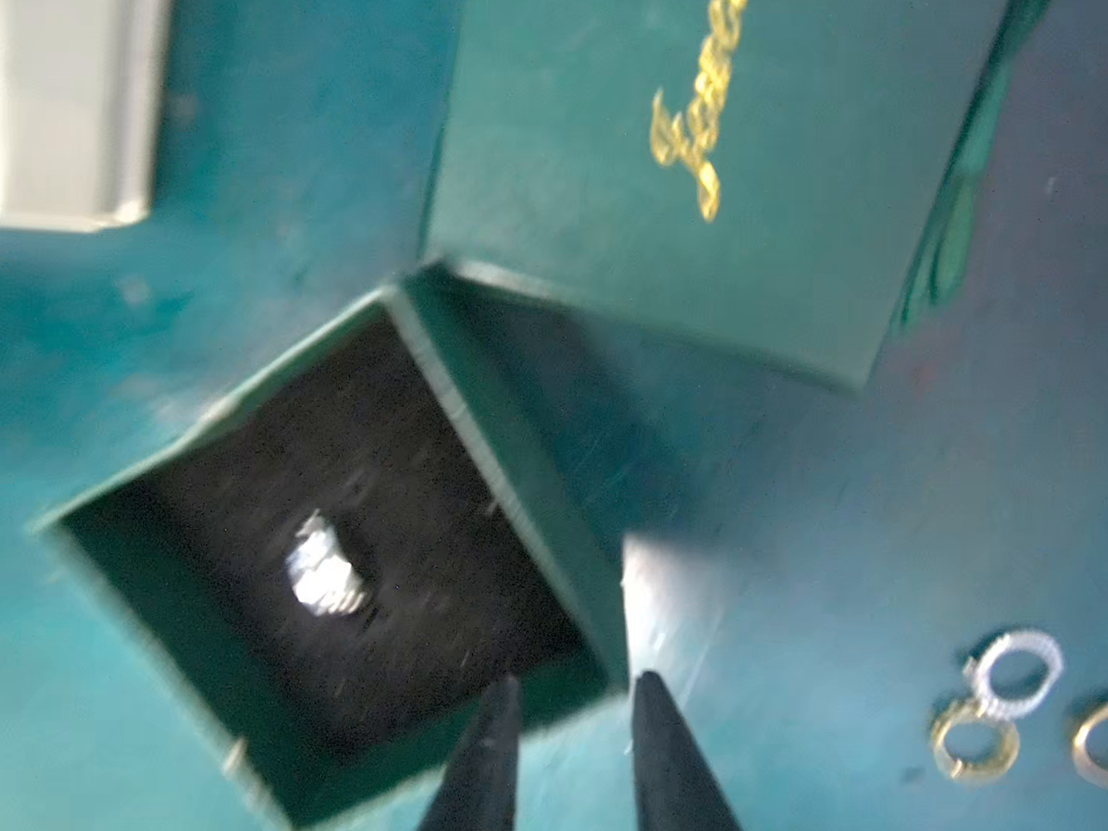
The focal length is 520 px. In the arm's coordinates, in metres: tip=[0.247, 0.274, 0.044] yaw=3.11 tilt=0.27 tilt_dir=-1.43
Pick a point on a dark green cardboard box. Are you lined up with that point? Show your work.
Dark green cardboard box: pixel (562, 220)
Spot straight below the gripper: (590, 687)
Gap right in the image: about -0.006 m
Gap up in the image: about 0.083 m
Image right, in the arm's axes = (cos(yaw), sin(yaw)) = (cos(3.11), sin(3.11)) = (-1.000, 0.032)
Image up, in the arm's axes = (-sin(yaw), cos(yaw)) = (-0.032, -1.000)
Move = gap right * image right + gap up * image up = -0.006 * (-1.000, 0.032) + 0.083 * (-0.032, -1.000) = (0.003, -0.083) m
Goal = tip + move = (0.247, 0.274) + (0.003, -0.083) = (0.250, 0.191) m
Length of the move = sqrt(0.003^2 + (-0.083)^2) = 0.083 m
Lined up (within 0.02 m)? 0.083 >= 0.02, so no
